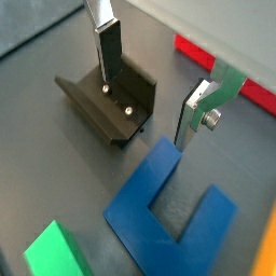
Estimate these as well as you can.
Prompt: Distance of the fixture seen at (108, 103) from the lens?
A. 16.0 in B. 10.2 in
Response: B

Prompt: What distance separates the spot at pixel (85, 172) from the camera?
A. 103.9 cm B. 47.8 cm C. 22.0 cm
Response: C

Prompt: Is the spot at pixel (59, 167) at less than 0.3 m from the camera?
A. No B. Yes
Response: B

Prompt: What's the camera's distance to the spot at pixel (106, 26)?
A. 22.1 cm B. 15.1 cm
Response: B

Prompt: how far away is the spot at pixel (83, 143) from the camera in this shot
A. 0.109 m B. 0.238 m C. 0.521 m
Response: B

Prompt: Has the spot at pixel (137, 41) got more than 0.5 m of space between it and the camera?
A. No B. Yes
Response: A

